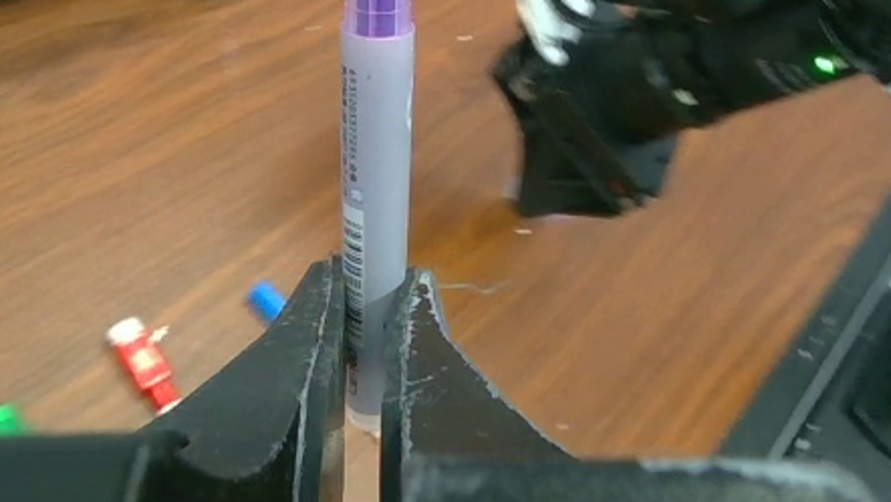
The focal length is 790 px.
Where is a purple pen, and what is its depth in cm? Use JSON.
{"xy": [373, 117], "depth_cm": 11.6}
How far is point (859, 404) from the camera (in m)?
0.486
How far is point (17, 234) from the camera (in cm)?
34.9
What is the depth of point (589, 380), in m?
0.429
